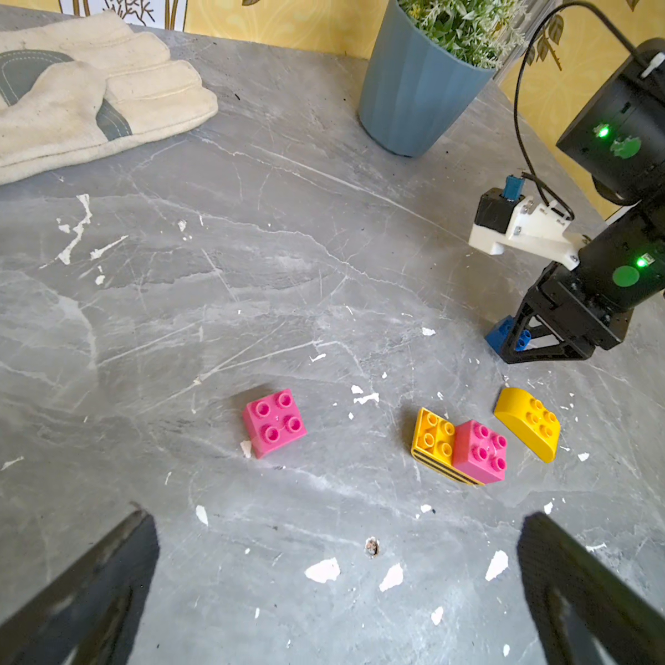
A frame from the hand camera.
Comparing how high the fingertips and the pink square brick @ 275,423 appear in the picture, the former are lower.
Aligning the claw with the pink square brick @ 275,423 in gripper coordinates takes 36 mm to the left and 73 mm down.
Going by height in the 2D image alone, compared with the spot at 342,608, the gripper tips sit higher.
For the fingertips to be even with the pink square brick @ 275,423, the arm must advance 122 mm.
